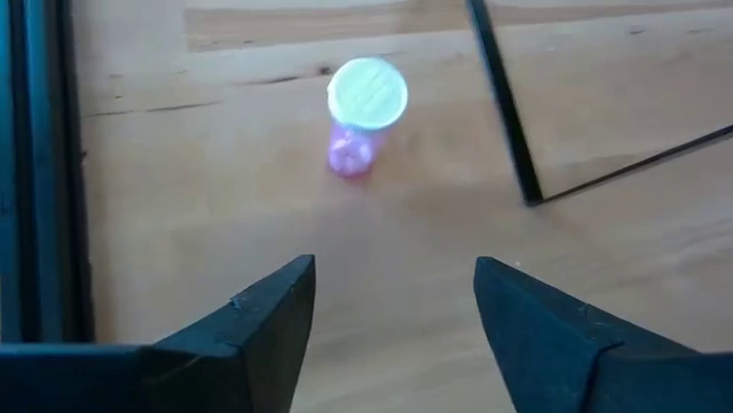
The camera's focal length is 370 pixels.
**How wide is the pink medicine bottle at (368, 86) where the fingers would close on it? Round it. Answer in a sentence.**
Edge to edge, the pink medicine bottle at (368, 86) spans 0.02 m.

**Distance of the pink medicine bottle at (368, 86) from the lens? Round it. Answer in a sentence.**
The z-distance from the camera to the pink medicine bottle at (368, 86) is 0.12 m.

